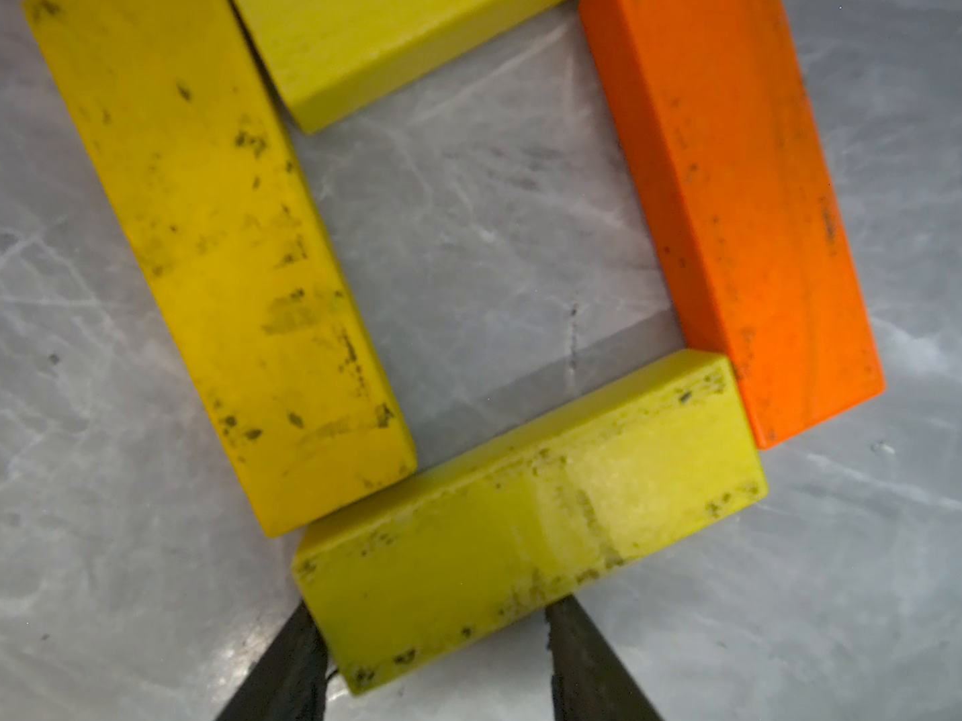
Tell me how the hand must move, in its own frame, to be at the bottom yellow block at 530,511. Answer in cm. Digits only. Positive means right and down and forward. (1.6, -2.7, 0.1)
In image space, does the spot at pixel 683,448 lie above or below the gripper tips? above
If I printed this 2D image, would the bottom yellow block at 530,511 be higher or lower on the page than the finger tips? higher
